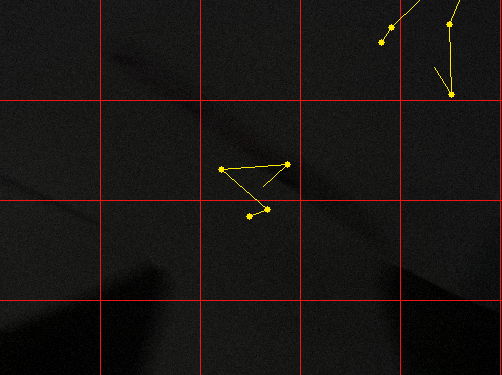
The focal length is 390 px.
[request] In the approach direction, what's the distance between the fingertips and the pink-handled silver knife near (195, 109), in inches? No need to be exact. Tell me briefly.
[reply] Around 5 in forward.
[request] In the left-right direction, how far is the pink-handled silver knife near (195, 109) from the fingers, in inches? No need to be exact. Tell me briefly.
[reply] 2 in to the left, roughly.
